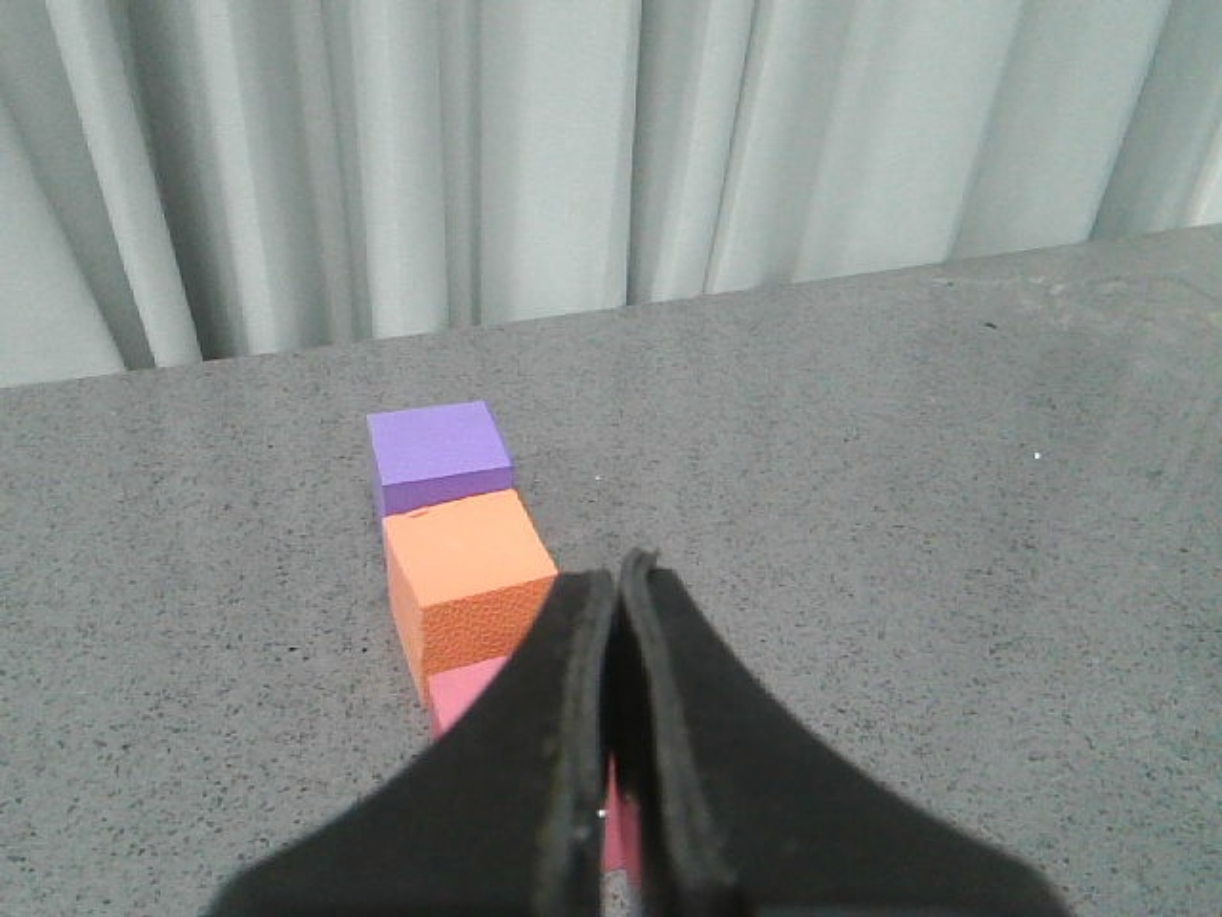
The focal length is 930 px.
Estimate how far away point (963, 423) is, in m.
0.61
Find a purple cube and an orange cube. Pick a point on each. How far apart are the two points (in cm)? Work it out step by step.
Purple cube: at (443, 453), depth ≈ 45.1 cm
Orange cube: at (468, 562), depth ≈ 38.8 cm
Offset in the image plane ≈ 4.8 cm
Depth offset = 45.1 − 38.8 = 6.3 cm
Distance = √(offset in the image plane² + depth offset²) = √(4.8² + 6.3²) = 7.9 cm
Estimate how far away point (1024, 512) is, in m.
0.53
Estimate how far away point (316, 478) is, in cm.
52.5
